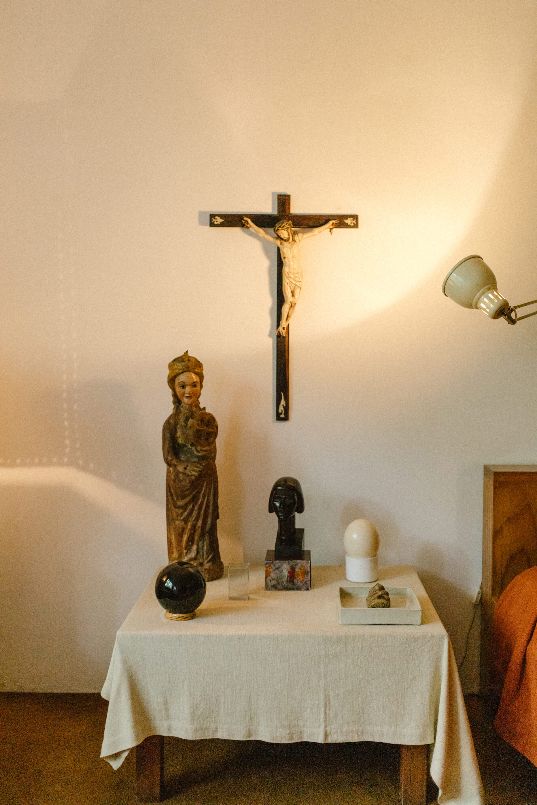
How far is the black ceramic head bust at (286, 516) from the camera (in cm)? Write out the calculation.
Endpoints: (284, 476), (290, 545)
Real size ~ 23.1 cm
Apparent size = sqrt((290 - 284)**2 + (545 - 476)**2) = 69 px
Focal length ~ 600 px
Depth = focal length * real size / apparent size = 600 * 23.1 / 69 = 200.9 cm
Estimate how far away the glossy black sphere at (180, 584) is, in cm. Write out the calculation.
Endpoints: (180, 561), (180, 613)
Real size ~ 15.3 cm
Apparent size = 613 - 561 = 52 px
Depth = focal length * real size / apparent size = 600 * 15.3 / 52 = 176.5 cm
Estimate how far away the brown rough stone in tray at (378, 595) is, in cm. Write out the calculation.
Endpoints: (378, 583), (378, 608)
Real size ~ 7.5 cm
Apparent size = 608 - 583 = 25 px
Depth = focal length * real size / apparent size = 600 * 7.5 / 25 = 180.0 cm
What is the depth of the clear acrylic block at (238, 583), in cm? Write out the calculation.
Endpoints: (238, 563), (238, 600)
Real size ~ 11.7 cm
Apparent size = 600 - 563 = 37 px
Depth = focal length * real size / apparent size = 600 * 11.7 / 37 = 189.7 cm
